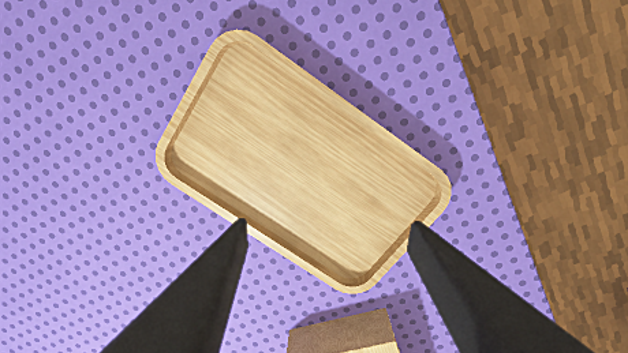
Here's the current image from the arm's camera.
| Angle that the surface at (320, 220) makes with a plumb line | 90° |
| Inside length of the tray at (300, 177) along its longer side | 10 in |
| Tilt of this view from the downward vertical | 16° |
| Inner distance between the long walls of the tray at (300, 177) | 6 in |
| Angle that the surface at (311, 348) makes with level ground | 90° |
